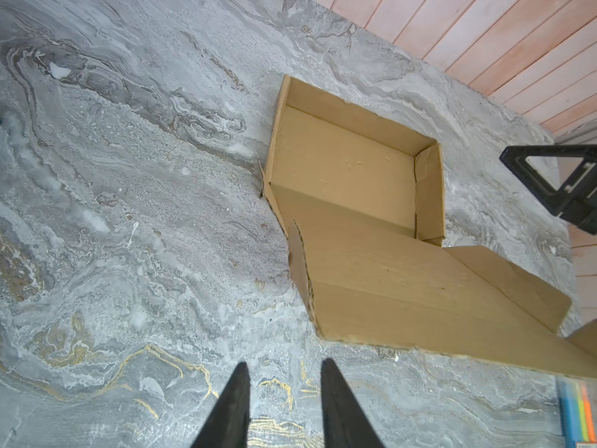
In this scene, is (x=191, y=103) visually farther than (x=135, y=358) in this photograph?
Yes

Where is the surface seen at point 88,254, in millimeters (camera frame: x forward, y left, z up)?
(260, 229, -31)

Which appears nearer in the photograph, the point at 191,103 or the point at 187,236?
the point at 187,236

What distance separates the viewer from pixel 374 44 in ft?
1.694

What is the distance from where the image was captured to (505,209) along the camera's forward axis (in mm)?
555

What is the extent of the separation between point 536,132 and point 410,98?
410mm

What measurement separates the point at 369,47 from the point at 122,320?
58.9cm

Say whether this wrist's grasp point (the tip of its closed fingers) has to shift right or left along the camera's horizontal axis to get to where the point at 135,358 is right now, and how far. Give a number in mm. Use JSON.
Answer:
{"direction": "left", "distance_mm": 168}

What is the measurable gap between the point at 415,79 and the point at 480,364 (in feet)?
1.686

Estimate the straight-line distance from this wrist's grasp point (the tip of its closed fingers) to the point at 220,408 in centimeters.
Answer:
2.9

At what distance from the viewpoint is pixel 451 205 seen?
496mm

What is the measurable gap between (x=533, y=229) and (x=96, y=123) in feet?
2.673

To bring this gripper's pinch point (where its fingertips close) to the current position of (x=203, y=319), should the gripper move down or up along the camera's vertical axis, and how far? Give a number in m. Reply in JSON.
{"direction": "down", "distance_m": 0.052}

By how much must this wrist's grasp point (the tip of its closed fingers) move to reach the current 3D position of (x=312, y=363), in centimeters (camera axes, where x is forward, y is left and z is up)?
(23.3, -2.3, -11.7)

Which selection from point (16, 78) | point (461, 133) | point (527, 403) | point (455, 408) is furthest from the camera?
point (461, 133)

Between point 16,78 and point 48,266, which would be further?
point 16,78

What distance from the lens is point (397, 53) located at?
537mm

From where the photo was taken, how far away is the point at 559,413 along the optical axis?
479 mm

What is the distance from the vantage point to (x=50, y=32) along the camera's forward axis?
29.6cm

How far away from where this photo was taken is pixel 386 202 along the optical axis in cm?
43.5

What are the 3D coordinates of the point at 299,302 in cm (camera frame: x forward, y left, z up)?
(33.8, 0.0, -9.9)

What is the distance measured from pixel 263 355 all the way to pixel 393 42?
607 millimetres

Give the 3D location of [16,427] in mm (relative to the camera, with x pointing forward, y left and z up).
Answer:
(209, 259, -173)

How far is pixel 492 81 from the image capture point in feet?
1.980

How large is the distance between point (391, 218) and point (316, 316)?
34.9 centimetres

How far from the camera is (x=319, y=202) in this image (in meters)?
0.385

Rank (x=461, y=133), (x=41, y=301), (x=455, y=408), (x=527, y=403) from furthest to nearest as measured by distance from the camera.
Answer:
(x=461, y=133) → (x=527, y=403) → (x=455, y=408) → (x=41, y=301)
